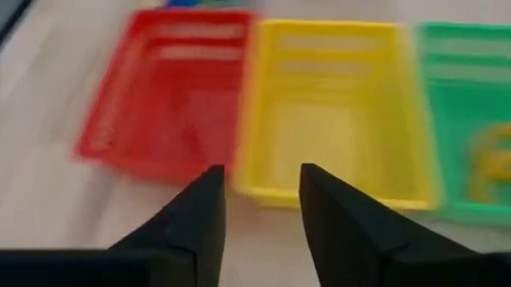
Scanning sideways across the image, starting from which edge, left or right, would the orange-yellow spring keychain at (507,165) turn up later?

left

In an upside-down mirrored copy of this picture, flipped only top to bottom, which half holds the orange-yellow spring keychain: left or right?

right

